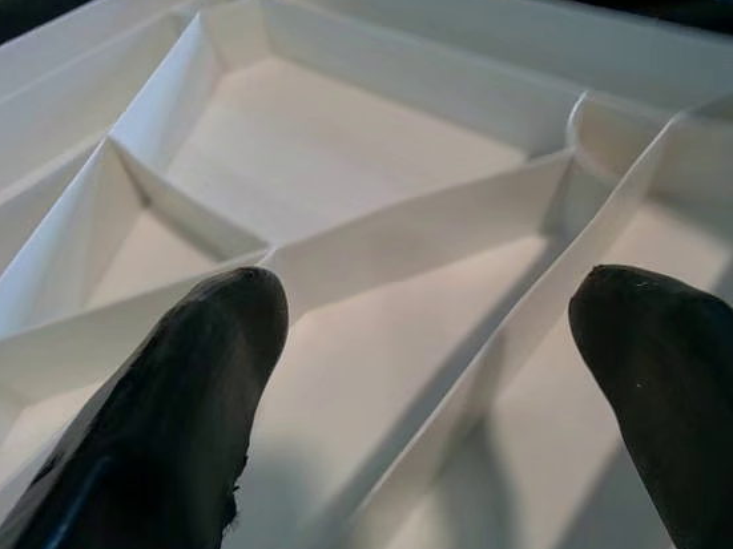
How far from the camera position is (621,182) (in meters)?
0.146

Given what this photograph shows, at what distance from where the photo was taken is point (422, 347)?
5.87 inches

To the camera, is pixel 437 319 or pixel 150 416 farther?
pixel 437 319

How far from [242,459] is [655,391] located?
0.062 m

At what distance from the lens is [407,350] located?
0.491 ft

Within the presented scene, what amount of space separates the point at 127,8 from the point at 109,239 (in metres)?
0.118

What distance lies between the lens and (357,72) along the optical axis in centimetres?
22.9

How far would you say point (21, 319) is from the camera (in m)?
0.163

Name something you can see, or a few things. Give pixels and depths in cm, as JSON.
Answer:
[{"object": "inner ribs", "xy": [422, 237], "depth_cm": 16.4}]

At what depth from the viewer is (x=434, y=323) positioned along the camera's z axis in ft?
0.504

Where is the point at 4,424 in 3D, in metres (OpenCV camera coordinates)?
(-0.099, 0.041, 0.153)

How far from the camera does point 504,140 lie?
0.191 metres

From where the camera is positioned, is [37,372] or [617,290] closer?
[617,290]

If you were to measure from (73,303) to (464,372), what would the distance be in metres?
0.126

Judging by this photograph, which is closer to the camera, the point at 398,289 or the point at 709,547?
the point at 709,547

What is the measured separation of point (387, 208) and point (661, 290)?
0.092 meters

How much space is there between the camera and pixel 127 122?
204mm

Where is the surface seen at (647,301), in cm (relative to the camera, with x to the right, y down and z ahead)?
(4.2, 0.4, 7.9)
